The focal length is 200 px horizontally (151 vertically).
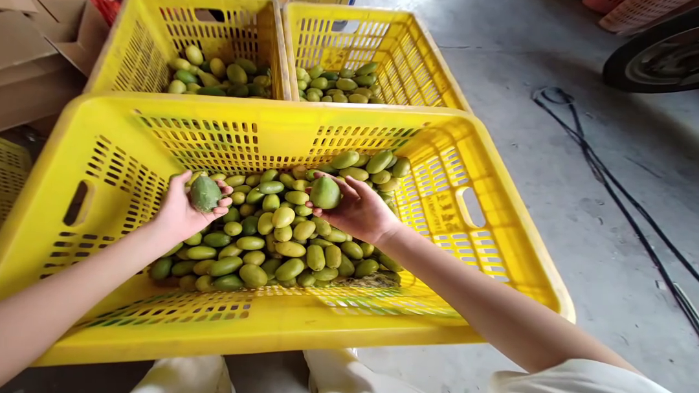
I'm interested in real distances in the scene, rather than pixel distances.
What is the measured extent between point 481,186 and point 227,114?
16.53 inches

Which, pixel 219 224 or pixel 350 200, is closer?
pixel 350 200

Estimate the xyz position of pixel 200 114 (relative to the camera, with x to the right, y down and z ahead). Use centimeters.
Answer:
(-23.0, -17.5, 27.5)

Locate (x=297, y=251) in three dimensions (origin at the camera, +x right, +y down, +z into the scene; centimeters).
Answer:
(-10.3, 14.9, 39.5)

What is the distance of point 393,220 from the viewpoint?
28.0 cm

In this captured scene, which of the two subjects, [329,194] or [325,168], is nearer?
[329,194]

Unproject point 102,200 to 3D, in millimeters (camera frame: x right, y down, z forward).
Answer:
(-374, 6, 209)

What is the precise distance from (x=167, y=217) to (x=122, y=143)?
24.6 centimetres

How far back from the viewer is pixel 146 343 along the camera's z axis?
0.123m

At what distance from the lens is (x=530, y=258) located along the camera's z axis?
0.334 meters

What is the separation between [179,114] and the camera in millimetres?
262

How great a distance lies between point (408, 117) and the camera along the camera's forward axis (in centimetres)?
39.1

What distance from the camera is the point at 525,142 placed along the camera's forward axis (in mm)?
997

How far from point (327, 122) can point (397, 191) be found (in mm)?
293

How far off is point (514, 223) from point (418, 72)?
51.8cm

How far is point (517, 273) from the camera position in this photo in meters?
0.341

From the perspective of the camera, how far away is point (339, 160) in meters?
0.450

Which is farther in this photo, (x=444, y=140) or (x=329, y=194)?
(x=444, y=140)

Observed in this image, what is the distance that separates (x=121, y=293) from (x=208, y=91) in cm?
65.6

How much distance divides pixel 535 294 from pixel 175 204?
46.7 cm

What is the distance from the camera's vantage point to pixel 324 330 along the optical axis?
0.193 metres
